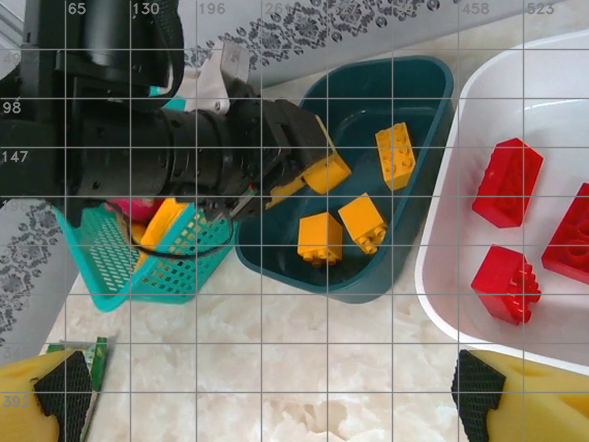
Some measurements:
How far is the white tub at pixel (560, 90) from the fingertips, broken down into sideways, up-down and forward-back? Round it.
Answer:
Right: 9 inches, up: 1 inch, forward: 11 inches.
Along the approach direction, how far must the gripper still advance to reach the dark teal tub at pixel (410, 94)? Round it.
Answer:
14 inches.
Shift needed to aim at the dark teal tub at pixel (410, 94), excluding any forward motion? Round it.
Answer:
Right: 6 inches, up: 0 inches.
